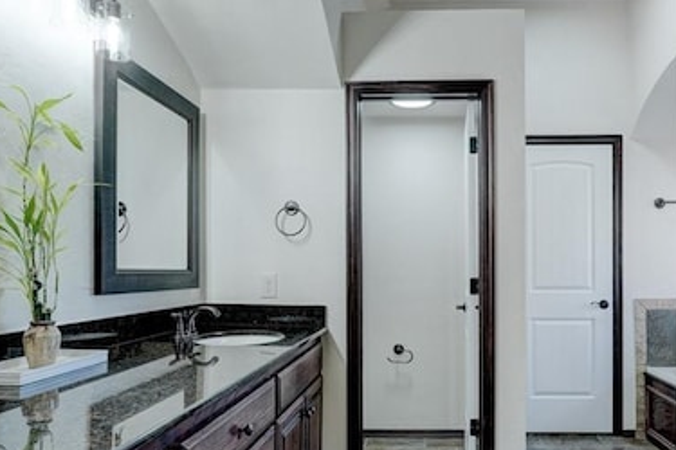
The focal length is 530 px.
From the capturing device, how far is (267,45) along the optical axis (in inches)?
98.0

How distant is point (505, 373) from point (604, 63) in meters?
2.24

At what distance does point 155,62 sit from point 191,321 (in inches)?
43.3

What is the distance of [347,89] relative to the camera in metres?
2.68

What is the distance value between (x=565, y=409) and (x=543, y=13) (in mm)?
2674

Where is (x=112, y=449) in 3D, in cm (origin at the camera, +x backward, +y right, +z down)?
(-87, -34, 35)

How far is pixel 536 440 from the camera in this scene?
3.31m

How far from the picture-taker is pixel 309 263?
8.69 ft

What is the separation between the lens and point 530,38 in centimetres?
348

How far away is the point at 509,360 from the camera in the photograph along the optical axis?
2425 millimetres

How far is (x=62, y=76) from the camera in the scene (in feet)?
5.99

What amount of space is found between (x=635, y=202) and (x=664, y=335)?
3.04 feet

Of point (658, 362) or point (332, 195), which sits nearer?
point (332, 195)

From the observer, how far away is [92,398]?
3.91ft

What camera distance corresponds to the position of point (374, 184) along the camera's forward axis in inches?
149

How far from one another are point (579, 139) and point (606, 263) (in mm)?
869

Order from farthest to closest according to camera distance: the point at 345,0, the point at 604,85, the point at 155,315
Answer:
the point at 604,85 > the point at 345,0 > the point at 155,315

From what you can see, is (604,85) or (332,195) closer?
(332,195)

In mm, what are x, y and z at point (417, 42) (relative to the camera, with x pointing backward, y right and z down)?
(-2642, 405, -890)

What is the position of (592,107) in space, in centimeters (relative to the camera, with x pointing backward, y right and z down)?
(-342, 172, -80)

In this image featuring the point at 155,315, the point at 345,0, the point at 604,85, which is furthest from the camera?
the point at 604,85

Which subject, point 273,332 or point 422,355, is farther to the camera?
point 422,355

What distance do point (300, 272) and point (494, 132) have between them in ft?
3.84
